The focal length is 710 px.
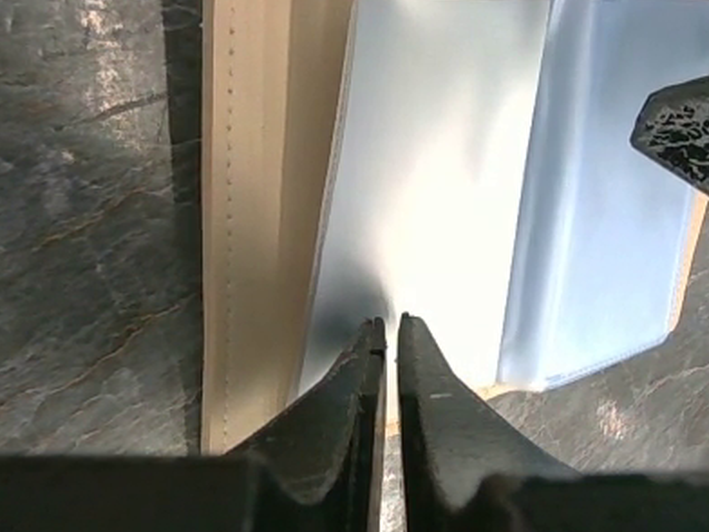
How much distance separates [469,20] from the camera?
0.438 feet

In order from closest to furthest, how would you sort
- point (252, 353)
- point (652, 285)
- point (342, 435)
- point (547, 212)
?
point (342, 435) < point (252, 353) < point (547, 212) < point (652, 285)

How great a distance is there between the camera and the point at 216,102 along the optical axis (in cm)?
11.3

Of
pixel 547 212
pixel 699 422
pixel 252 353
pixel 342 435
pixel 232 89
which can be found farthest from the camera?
pixel 699 422

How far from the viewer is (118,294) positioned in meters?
0.121

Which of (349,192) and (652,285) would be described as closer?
(349,192)

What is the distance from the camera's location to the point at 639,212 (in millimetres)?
180

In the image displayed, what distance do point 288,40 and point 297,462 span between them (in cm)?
7.1

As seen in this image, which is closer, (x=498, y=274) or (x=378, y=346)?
(x=378, y=346)

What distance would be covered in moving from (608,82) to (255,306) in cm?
9.4

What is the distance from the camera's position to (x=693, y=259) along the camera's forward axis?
0.224 metres

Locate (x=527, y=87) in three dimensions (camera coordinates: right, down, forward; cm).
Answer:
(3.7, -3.8, 14.8)

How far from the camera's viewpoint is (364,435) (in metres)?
0.092

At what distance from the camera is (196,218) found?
0.124 metres

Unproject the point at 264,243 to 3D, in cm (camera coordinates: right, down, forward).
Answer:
(-1.6, -0.4, 12.9)

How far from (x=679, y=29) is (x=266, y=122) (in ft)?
0.358

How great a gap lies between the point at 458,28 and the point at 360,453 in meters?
0.085

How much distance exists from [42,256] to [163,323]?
0.024 metres

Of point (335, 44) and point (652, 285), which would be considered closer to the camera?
point (335, 44)

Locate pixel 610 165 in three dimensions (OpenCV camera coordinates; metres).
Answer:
(0.062, -0.024, 0.167)

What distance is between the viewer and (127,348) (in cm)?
12.6

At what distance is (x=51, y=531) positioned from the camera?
0.032 metres
